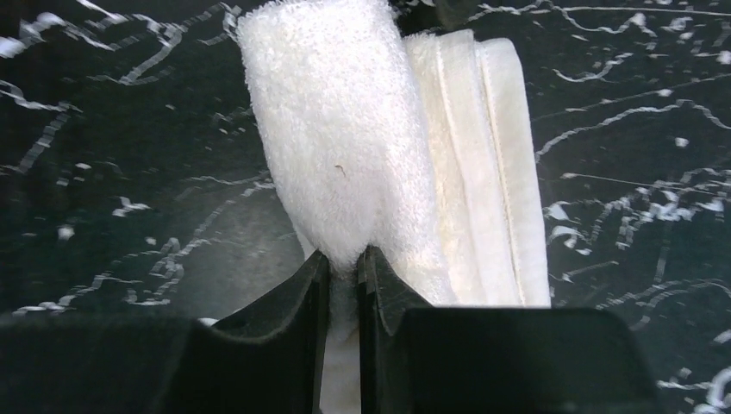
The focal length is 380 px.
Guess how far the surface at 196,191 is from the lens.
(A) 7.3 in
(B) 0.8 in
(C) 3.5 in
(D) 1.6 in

(A) 7.3 in

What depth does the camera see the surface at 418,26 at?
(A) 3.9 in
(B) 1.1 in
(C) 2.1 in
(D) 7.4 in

(D) 7.4 in

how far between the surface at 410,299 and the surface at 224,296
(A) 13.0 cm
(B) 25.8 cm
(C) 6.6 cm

(A) 13.0 cm

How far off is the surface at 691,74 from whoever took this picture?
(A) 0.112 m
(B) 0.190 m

(B) 0.190 m

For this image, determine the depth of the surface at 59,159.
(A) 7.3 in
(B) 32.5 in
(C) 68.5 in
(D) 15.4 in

(A) 7.3 in

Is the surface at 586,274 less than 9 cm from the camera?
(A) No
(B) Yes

(A) No

